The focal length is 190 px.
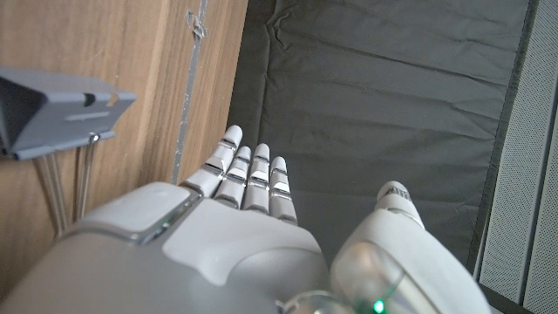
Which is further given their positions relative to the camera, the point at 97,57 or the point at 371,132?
the point at 371,132

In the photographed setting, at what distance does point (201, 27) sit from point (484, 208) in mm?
907

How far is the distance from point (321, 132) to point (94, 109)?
50.2cm

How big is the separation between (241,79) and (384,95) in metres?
0.41

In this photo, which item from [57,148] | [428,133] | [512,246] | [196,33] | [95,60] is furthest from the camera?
[512,246]

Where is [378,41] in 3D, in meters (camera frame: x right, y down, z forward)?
(0.277, -0.325, 0.556)

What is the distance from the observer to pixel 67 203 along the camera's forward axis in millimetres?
114

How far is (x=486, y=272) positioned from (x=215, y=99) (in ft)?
5.52

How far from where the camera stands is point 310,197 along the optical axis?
56.1cm

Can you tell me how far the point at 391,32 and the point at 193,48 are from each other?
574 mm

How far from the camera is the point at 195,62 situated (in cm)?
25.5

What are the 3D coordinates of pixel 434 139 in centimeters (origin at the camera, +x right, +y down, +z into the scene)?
(46.9, -7.0, 59.6)

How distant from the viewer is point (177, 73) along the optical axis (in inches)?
8.42

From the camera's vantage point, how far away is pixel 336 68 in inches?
21.51

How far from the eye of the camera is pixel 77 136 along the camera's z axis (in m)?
0.10

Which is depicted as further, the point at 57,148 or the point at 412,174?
the point at 412,174

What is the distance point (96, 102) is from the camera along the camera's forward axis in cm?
9.5

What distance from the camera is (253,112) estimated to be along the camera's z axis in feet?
1.73

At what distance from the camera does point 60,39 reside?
96mm

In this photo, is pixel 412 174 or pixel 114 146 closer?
pixel 114 146

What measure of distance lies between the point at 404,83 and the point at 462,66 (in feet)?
0.64

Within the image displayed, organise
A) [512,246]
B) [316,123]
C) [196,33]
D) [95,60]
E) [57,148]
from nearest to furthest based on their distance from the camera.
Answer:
[57,148] < [95,60] < [196,33] < [316,123] < [512,246]

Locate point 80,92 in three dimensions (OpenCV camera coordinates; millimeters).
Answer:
(-90, -29, 87)
